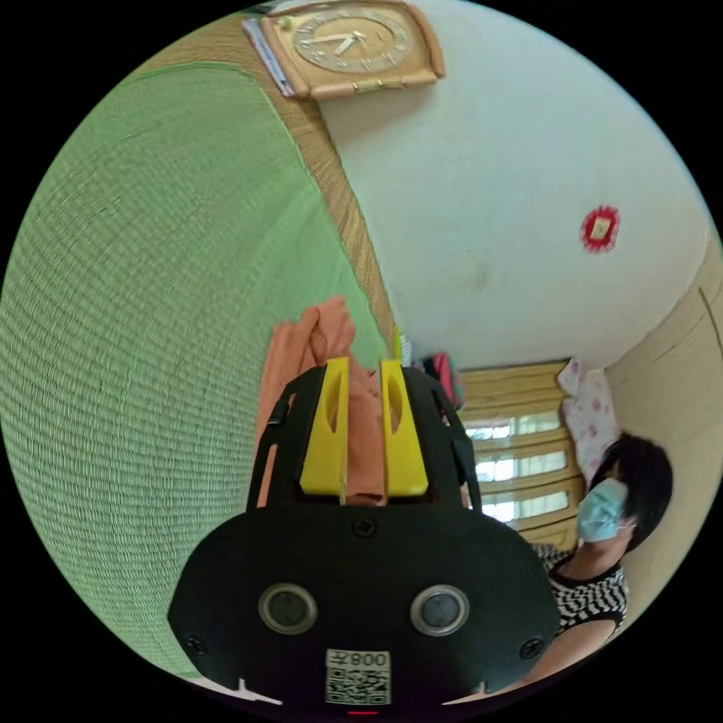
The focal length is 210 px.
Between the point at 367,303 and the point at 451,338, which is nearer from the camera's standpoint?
the point at 367,303

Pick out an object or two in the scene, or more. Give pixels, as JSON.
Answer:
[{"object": "clock", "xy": [354, 45]}]

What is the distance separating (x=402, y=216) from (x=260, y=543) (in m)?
0.91

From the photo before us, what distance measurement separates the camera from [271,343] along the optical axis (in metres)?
0.24

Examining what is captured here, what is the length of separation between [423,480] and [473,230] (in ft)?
3.17

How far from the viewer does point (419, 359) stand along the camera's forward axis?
171.6 cm

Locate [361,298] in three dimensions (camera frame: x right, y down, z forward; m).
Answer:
(-0.016, -0.222, 0.641)

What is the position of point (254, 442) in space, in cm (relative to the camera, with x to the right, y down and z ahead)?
(-12.4, 8.1, 20.7)

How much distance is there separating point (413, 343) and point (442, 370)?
1.002ft

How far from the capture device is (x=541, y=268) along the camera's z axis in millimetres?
786

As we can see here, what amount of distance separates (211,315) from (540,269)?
1303 mm

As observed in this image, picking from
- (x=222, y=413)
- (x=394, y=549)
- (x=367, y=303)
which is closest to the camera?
(x=394, y=549)

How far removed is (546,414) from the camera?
1.55 meters

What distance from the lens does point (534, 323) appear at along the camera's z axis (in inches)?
47.64

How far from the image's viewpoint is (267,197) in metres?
0.22

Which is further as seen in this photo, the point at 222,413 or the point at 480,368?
the point at 480,368

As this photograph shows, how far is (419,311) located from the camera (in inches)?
47.95

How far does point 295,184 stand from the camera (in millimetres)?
283
